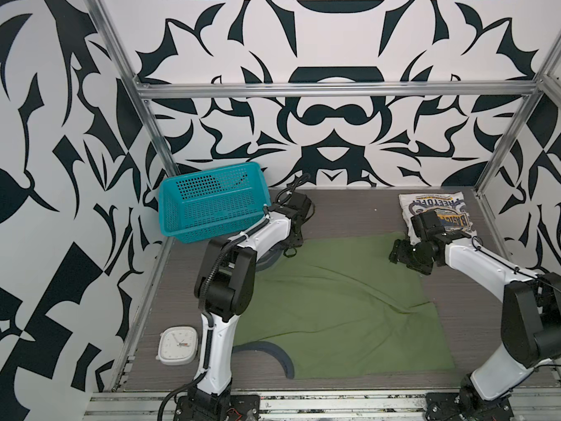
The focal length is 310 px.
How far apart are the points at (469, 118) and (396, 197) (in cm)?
36.0
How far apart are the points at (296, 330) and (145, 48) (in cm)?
89.0
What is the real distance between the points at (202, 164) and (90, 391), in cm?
76.1
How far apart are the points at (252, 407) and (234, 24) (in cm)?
96.6
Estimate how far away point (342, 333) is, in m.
0.864
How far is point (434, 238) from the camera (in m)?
0.693
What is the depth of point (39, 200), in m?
0.639
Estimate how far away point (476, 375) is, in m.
0.650
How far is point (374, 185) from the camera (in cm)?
128.3
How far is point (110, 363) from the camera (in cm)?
85.0
